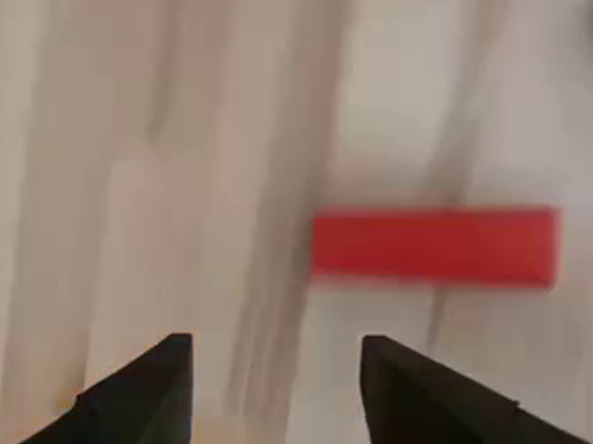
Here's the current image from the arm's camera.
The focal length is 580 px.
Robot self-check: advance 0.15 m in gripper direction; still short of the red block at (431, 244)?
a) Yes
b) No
b) No
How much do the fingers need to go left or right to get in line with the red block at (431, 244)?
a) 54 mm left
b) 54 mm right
b) 54 mm right
